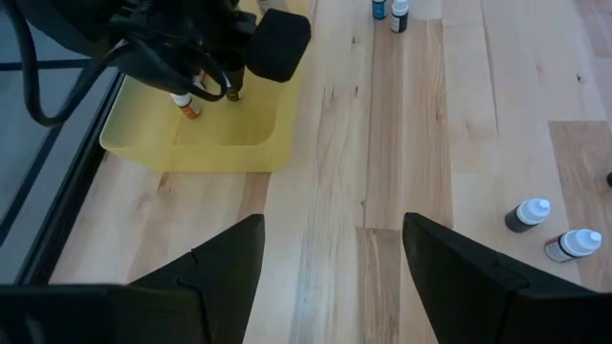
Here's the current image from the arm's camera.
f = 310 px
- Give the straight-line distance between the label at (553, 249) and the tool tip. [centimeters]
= 22.0
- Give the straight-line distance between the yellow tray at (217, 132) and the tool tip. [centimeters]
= 28.7
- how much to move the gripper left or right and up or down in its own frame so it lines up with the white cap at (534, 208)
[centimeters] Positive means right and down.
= [15.4, 4.4]
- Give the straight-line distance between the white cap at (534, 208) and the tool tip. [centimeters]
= 19.1
